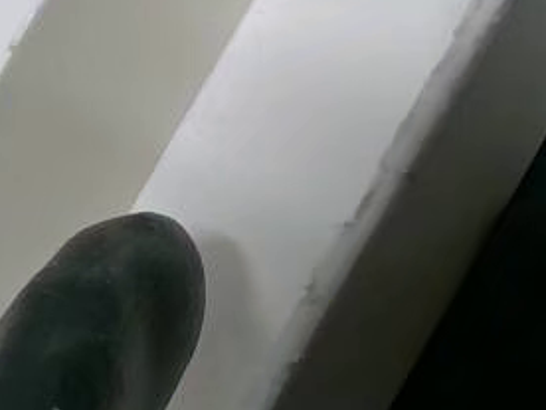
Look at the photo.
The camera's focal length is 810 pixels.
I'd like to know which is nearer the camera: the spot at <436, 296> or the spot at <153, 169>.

spot at <436, 296>

